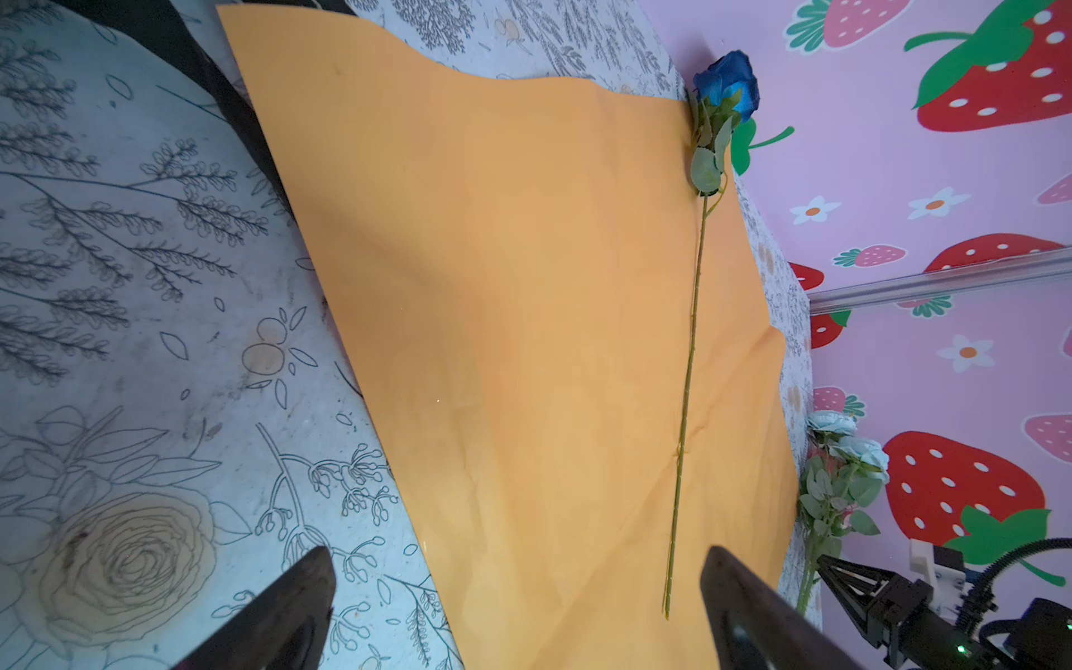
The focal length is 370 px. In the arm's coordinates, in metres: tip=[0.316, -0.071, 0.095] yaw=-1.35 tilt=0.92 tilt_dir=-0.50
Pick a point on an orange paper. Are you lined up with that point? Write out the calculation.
Orange paper: at (497, 207)
Spot straight below the gripper: (380, 511)
Gap right in the image ≈ 0.052 m
Gap up in the image ≈ 0.147 m
Image right, in the arm's axes = (cos(yaw), sin(yaw)) = (cos(-1.35), sin(-1.35)) = (0.219, -0.976)
Image up, in the arm's axes = (-sin(yaw), cos(yaw)) = (0.976, 0.219)
Move = gap right * image right + gap up * image up = 0.052 * (0.219, -0.976) + 0.147 * (0.976, 0.219) = (0.155, -0.019) m
New position = tip + move = (0.316, -0.071) + (0.155, -0.019) = (0.471, -0.090) m
Distance to move = sqrt(0.155^2 + (-0.019)^2) = 0.156 m
Lined up (within 0.02 m)? 0.156 >= 0.02, so no
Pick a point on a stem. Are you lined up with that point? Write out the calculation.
Stem: at (668, 587)
Spot straight below the gripper: (380, 511)
Gap right in the image ≈ 0.234 m
Gap up in the image ≈ -0.085 m
Image right, in the arm's axes = (cos(yaw), sin(yaw)) = (cos(-1.35), sin(-1.35)) = (0.219, -0.976)
Image up, in the arm's axes = (-sin(yaw), cos(yaw)) = (0.976, 0.219)
Move = gap right * image right + gap up * image up = 0.234 * (0.219, -0.976) + (-0.085) * (0.976, 0.219) = (-0.032, -0.247) m
New position = tip + move = (0.316, -0.071) + (-0.032, -0.247) = (0.284, -0.318) m
Distance to move = sqrt((-0.032)^2 + (-0.247)^2) = 0.249 m
Lined up (within 0.02 m)? 0.249 >= 0.02, so no
